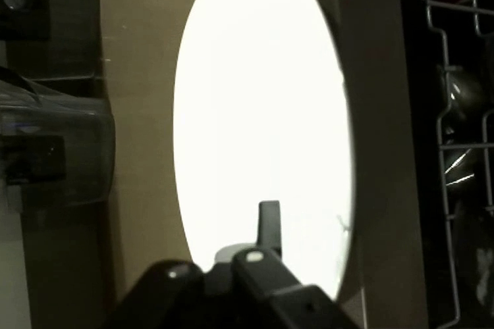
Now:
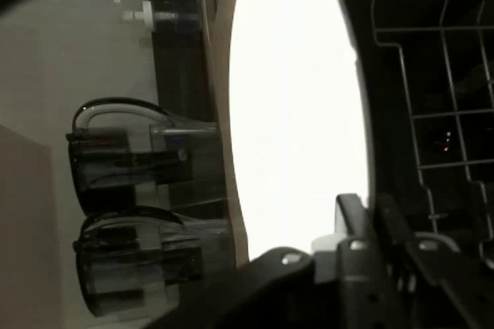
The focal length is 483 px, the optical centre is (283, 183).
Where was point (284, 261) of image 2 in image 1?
on the gripper
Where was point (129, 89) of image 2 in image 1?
out of view
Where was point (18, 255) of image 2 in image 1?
out of view
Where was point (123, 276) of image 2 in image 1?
out of view
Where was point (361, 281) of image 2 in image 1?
on the gripper
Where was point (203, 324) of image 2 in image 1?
on the gripper
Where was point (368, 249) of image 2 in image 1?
on the gripper
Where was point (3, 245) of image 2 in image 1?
out of view
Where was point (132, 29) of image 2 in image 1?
out of view
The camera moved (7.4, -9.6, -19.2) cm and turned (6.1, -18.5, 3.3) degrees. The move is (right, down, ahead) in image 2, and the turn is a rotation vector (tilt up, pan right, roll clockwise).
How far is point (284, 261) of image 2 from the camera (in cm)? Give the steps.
Match in image 1: it moves with the camera, so can't triangulate
Estimated depth ≈ 12.0 cm
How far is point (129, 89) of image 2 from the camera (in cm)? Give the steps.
Match in image 1: out of view, so can't triangulate
Estimated depth ≈ 104.0 cm
